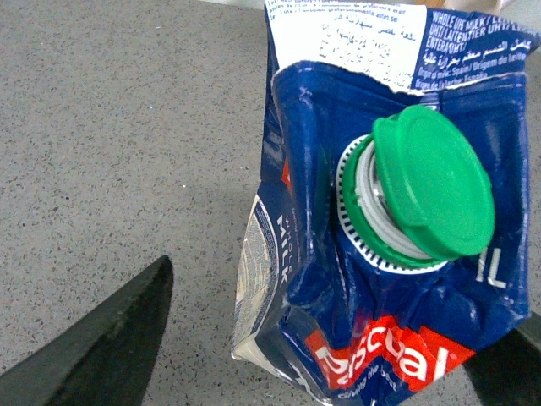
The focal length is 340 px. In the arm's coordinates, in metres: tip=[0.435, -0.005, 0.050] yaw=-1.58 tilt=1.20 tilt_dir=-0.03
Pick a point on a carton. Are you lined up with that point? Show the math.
Carton: pixel (380, 255)
Where the gripper would land if lowered straight down: (304, 269)
Offset right in the image ≈ 0.009 m
Offset up in the image ≈ -0.015 m, after correcting for the viewing angle (in raw pixels, the point is above the landing spot)
Image right, in the arm's axes = (cos(yaw), sin(yaw)) = (cos(-1.58), sin(-1.58)) = (-0.009, -1.000)
Image up, in the arm's axes = (-sin(yaw), cos(yaw)) = (1.000, -0.009)
Move = offset right · image right + offset up · image up = 0.009 · (-0.009, -1.000) + (-0.015) · (1.000, -0.009) = (-0.015, -0.009) m
New position = tip + move = (0.435, -0.005) + (-0.015, -0.009) = (0.420, -0.014) m
Length of the move = √((-0.015)² + (-0.009)²) = 0.017 m
Lined up (within 0.02 m)? 0.017 < 0.02, so yes
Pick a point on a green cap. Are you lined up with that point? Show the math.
Green cap: pixel (431, 190)
Where the gripper would land if lowered straight down: (304, 269)
Offset right in the image ≈ 0.014 m
Offset up in the image ≈ -0.010 m, after correcting for the viewing angle (in raw pixels, the point is above the landing spot)
Image right, in the arm's axes = (cos(yaw), sin(yaw)) = (cos(-1.58), sin(-1.58)) = (-0.009, -1.000)
Image up, in the arm's axes = (-sin(yaw), cos(yaw)) = (1.000, -0.009)
Move = offset right · image right + offset up · image up = 0.014 · (-0.009, -1.000) + (-0.010) · (1.000, -0.009) = (-0.010, -0.014) m
New position = tip + move = (0.435, -0.005) + (-0.010, -0.014) = (0.425, -0.019) m
Length of the move = √((-0.010)² + (-0.014)²) = 0.017 m
Lined up (within 0.02 m)? 0.017 < 0.02, so yes
